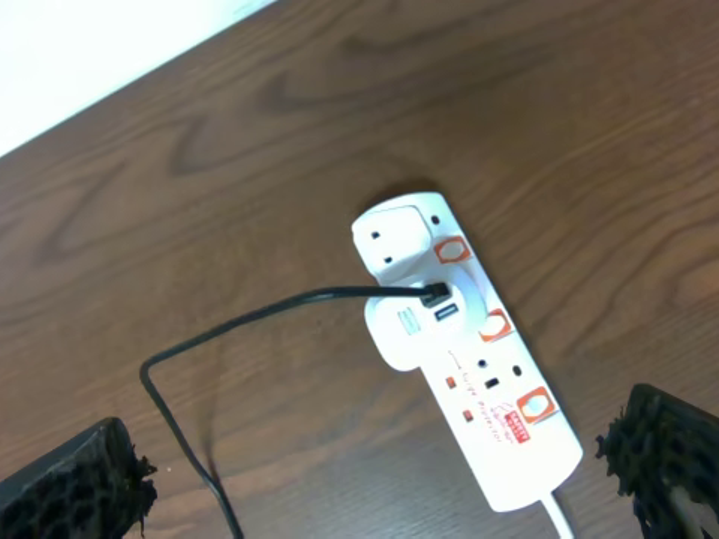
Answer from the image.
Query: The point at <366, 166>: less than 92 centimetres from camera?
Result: yes
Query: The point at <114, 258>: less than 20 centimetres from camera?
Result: no
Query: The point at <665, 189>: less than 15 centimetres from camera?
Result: no
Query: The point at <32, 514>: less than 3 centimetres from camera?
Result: no
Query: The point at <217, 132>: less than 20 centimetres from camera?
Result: no
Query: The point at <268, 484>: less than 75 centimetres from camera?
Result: yes
